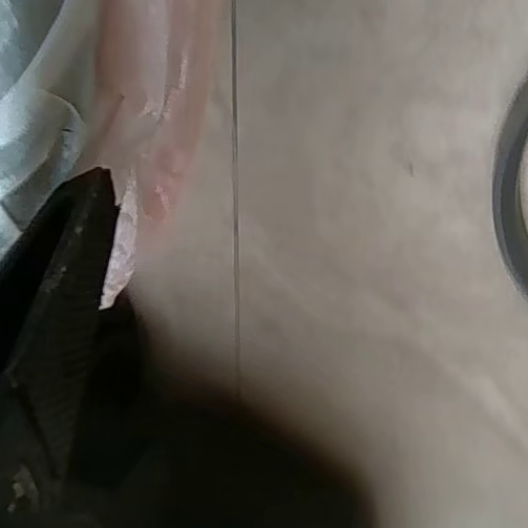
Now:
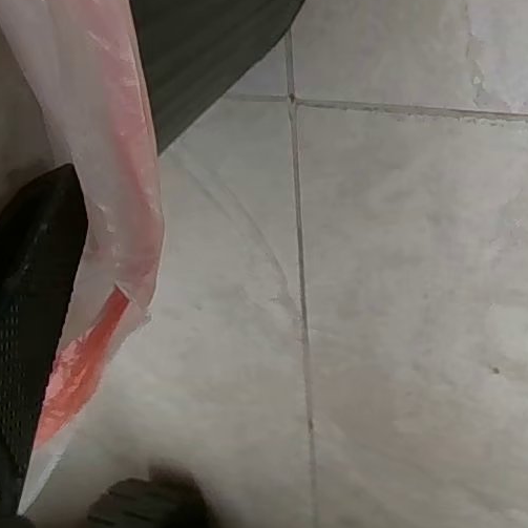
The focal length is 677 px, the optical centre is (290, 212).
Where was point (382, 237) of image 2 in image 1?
[313, 30]
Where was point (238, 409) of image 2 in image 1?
[169, 213]
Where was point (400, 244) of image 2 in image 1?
[330, 37]
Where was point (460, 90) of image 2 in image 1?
out of view
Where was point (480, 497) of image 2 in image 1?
[388, 296]
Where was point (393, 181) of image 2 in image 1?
out of view
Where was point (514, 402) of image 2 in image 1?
[425, 201]
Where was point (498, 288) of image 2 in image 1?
[418, 84]
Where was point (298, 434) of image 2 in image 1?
[225, 236]
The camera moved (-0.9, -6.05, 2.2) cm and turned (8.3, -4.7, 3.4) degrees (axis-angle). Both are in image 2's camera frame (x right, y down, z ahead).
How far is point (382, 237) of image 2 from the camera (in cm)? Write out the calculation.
Match in image 1: (313, 30)
Lens distortion: small
With the camera's turn undone = (313, 30) rotated by (-8.3, 4.7, -3.4) degrees = (360, 129)
Shift in y = 129 - 237 = -108 px
Pixels from centre = 129 - 212 = -83 px
Depth = (focal length * move down - pixels from centre * move ahead) / shift = (677 * (-6.05) - (-83) * 2.2) / (-108) = (-4095.85 - (-182.6)) / (-108) = -3913.25 / (-108) = 36.2 cm
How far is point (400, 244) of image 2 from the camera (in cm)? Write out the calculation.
Match in image 1: (330, 37)
Lens distortion: small
With the camera's turn undone = (330, 37) rotated by (-8.3, 4.7, -3.4) degrees = (377, 134)
Shift in y = 134 - 244 = -110 px
Pixels from centre = 134 - 212 = -78 px
Depth = (focal length * move down - pixels from centre * move ahead) / shift = (677 * (-6.05) - (-78) * 2.2) / (-110) = (-4095.85 - (-171.6)) / (-110) = -3924.25 / (-110) = 35.7 cm
